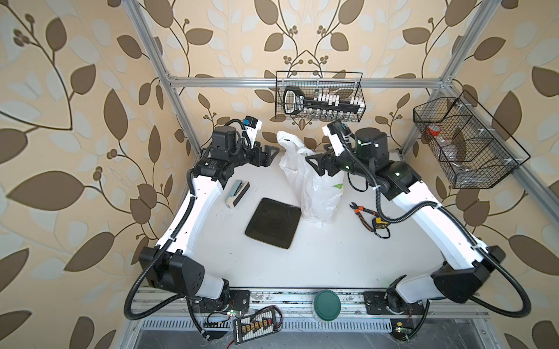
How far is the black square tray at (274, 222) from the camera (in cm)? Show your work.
True size: about 20.6 cm
Opposite edges: (253, 214), (296, 229)
Apparent size = sqrt((296 - 253)^2 + (229 - 214)^2) = 46 px
Focal length: about 210 px
Depth = focal length * true size / apparent size = 210 * 20.6 / 46 = 94.0 cm
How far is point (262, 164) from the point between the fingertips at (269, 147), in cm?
9.4
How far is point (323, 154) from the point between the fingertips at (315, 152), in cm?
10.1
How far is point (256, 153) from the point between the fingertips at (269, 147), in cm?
10.7
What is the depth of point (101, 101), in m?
0.643
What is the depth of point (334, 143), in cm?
61.1
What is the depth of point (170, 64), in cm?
90.0
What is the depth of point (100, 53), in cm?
63.1
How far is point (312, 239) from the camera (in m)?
0.904
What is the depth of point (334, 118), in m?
0.908
